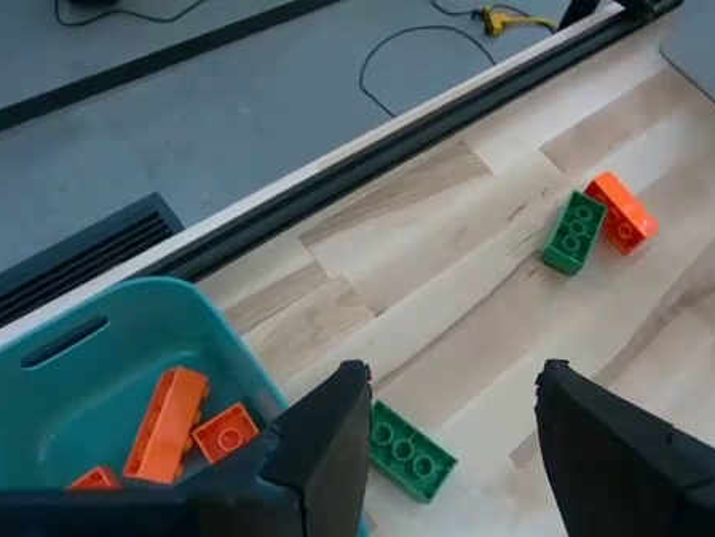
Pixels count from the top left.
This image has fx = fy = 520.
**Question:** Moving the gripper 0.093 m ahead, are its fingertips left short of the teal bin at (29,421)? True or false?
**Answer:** True

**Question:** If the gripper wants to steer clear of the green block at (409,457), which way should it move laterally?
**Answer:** Right

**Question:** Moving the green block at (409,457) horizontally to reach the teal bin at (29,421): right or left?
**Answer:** Left

